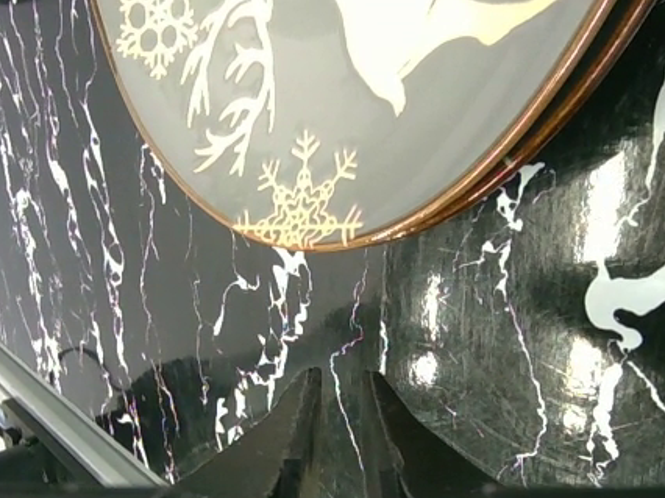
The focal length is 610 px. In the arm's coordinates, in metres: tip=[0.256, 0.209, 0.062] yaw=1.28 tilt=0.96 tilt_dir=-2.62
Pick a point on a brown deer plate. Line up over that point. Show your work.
Brown deer plate: at (331, 78)
Where the gripper would land: (464, 335)
Offset right in the image ≈ -0.029 m
Offset up in the image ≈ 0.073 m
Image right, in the arm's axes = (cos(yaw), sin(yaw)) = (cos(1.28), sin(1.28)) = (0.287, 0.958)
Image up, in the arm's axes = (-sin(yaw), cos(yaw)) = (-0.958, 0.287)
Move = offset right * image right + offset up * image up = -0.029 * (0.287, 0.958) + 0.073 * (-0.958, 0.287) = (-0.078, -0.007) m
Goal = tip + move = (0.256, 0.209) + (-0.078, -0.007) = (0.178, 0.202) m
Length of the move = sqrt((-0.078)^2 + (-0.007)^2) = 0.078 m
Lined up already (within 0.02 m)? 0.078 >= 0.02, so no
